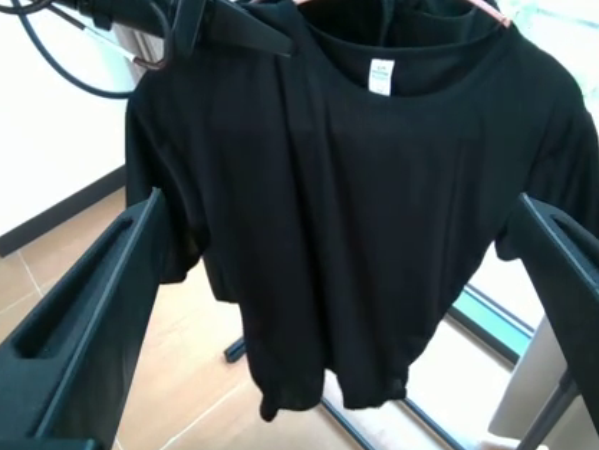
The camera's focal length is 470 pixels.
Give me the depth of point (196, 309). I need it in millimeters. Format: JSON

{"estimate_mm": 1515}

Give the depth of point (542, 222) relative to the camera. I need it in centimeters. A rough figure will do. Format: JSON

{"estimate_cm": 13}

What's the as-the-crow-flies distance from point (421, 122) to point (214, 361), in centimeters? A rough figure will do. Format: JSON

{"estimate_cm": 118}

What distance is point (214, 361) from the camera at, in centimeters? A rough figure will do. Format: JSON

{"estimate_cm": 138}

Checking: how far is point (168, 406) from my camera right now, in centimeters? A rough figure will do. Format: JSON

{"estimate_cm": 131}

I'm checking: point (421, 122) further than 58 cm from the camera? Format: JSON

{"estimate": false}

